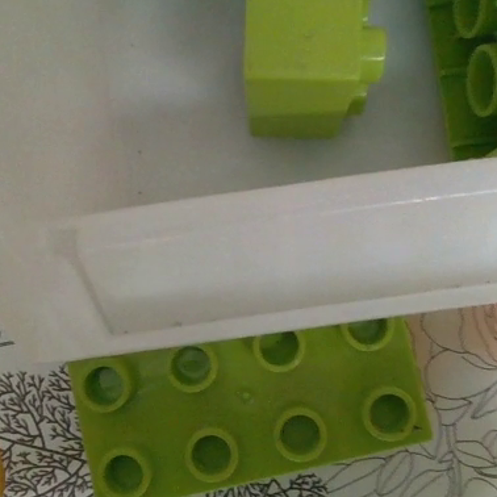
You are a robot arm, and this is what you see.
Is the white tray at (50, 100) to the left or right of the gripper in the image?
left
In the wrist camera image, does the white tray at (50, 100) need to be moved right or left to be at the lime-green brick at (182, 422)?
right
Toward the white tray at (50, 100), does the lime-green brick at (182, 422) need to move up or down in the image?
up
